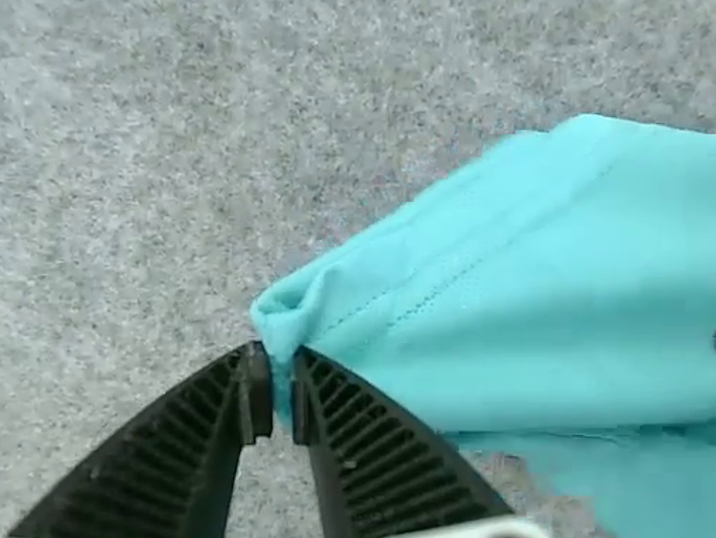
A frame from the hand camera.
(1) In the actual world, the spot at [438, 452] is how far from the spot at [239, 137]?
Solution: The real-world distance between the spot at [438, 452] and the spot at [239, 137] is approximately 11.1 cm.
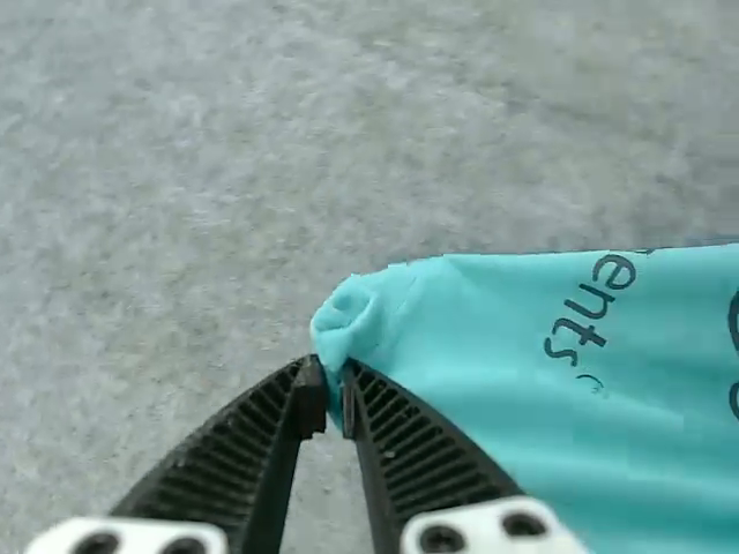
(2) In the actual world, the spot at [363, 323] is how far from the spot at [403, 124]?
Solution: The real-world distance between the spot at [363, 323] and the spot at [403, 124] is approximately 8.7 cm.
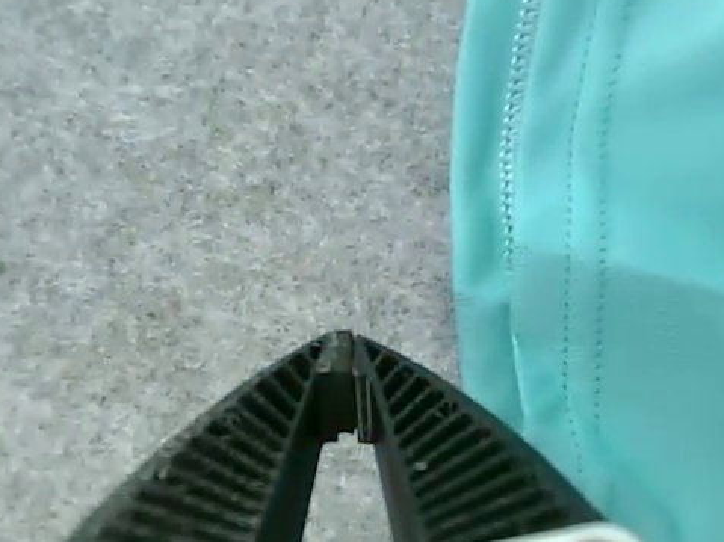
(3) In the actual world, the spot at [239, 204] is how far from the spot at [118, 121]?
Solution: The real-world distance between the spot at [239, 204] and the spot at [118, 121] is approximately 3.7 cm.
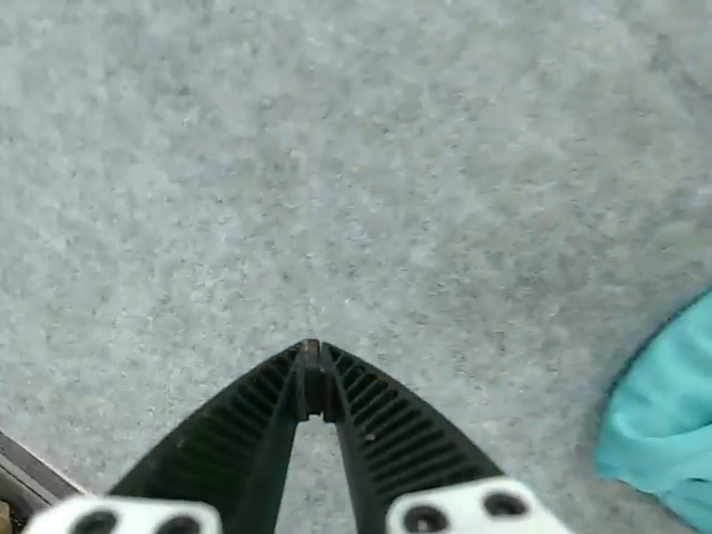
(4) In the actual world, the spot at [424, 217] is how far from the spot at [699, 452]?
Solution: The real-world distance between the spot at [424, 217] and the spot at [699, 452] is approximately 14.0 cm.
